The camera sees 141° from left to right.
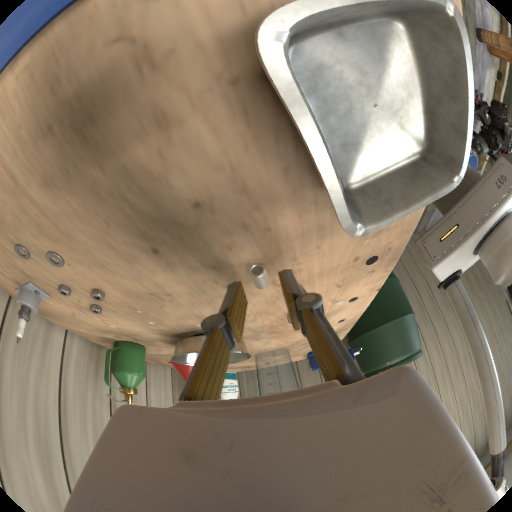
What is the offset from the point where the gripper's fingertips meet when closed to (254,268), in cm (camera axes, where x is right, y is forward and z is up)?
(-0.7, 2.6, 2.2)

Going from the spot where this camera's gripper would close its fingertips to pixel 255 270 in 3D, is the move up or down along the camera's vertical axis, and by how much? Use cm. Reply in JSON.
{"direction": "up", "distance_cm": 2.0}

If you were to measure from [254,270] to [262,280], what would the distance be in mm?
13

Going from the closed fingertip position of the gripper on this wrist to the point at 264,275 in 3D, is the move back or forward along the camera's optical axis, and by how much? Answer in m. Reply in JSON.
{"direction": "forward", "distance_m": 0.019}

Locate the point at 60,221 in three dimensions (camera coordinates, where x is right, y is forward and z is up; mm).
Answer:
(-155, 111, 27)

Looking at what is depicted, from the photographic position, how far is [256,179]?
123 mm

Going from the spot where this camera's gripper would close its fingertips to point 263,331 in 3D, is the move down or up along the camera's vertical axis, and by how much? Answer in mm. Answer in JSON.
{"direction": "down", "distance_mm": 108}

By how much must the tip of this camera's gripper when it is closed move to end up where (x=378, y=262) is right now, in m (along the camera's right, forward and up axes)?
(0.151, 0.066, 0.026)

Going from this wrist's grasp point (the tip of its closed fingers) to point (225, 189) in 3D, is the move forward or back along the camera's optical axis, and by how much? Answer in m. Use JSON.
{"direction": "back", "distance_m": 0.043}

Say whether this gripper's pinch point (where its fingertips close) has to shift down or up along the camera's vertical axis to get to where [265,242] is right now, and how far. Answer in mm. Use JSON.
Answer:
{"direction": "up", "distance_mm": 45}

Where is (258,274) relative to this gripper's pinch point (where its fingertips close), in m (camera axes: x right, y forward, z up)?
(-0.003, 0.036, 0.016)

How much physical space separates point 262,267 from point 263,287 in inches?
0.91

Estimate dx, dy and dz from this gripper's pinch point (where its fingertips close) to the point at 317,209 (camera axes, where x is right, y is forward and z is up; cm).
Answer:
(4.1, -1.8, 6.9)

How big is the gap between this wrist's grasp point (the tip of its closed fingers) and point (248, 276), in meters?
0.045

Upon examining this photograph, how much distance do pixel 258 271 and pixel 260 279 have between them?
15 mm

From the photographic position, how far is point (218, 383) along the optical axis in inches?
3.74

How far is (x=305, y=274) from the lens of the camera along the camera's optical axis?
0.739 ft

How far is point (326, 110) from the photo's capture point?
0.090 metres

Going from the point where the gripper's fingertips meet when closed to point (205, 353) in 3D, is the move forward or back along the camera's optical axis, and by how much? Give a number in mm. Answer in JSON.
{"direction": "back", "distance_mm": 73}

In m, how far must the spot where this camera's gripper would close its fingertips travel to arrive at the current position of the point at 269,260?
0.039
